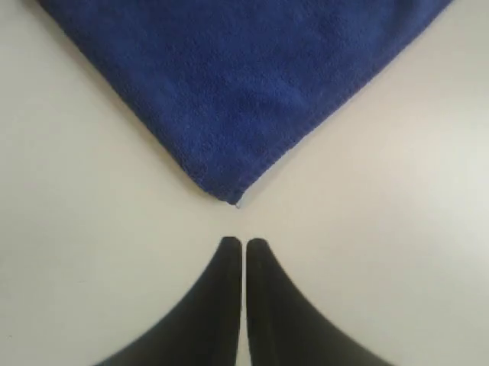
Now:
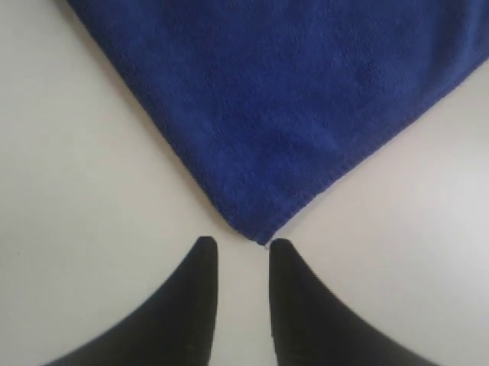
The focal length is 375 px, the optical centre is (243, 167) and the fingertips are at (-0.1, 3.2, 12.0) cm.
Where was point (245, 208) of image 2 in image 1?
[214, 169]
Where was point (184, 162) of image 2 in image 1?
[149, 127]
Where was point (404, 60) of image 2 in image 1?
[367, 9]
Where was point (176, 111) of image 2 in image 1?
[136, 76]
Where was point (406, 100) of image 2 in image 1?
[371, 50]
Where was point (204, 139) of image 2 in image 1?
[167, 103]
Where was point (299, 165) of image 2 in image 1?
[267, 123]
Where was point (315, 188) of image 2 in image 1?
[283, 145]
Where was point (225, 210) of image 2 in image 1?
[193, 173]
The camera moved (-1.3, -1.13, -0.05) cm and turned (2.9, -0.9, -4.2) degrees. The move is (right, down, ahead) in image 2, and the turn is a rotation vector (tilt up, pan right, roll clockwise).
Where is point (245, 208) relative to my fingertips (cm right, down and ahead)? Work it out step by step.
In image 1: (214, 169)
Lens distortion: small
Without the rotation = (214, 169) rotated by (-2.9, 0.9, 4.2) degrees = (219, 186)
Parallax in x = 219 − 245 = -26 px
Pixels from centre = 219 − 243 = -24 px
Depth = (focal length × move right − pixels from centre × move ahead) / parallax = (375 × (-1.3) − (-24) × (-0.05)) / (-26) = (-487.5 − 1.2) / (-26) = -488.7 / (-26) = 18.8 cm
Right of the camera = (x − centre x) × depth / focal length = (245 − 243) × 18.8 / 375 = 0.1 cm
Down from the camera = (y − centre y) × depth / focal length = (208 − 167) × 18.8 / 375 = 2.1 cm
Offset = (right, down, depth) − fingertips = (0.1, 2.1, 18.8) − (-0.1, 3.2, 12.0) = (0.2, -1.1, 6.8) cm
Would the fingertips close on that exact spot? no
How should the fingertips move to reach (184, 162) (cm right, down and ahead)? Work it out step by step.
In image 1: (149, 127)
Lens distortion: small
Without the rotation = (149, 127) rotated by (-2.9, 0.9, 4.2) degrees = (158, 140)
Parallax in x = 158 − 184 = -26 px
Pixels from centre = 158 − 243 = -85 px
Depth = (focal length × move right − pixels from centre × move ahead) / parallax = (375 × (-1.3) − (-85) × (-0.05)) / (-26) = (-487.5 − 4.25) / (-26) = -491.75 / (-26) = 18.9 cm
Right of the camera = (x − centre x) × depth / focal length = (184 − 243) × 18.9 / 375 = -3.0 cm
Down from the camera = (y − centre y) × depth / focal length = (162 − 167) × 18.9 / 375 = -0.3 cm
Offset = (right, down, depth) − fingertips = (-3.0, -0.3, 18.9) − (-0.1, 3.2, 12.0) = (-2.9, -3.5, 6.9) cm
Would the fingertips close on that exact spot? no
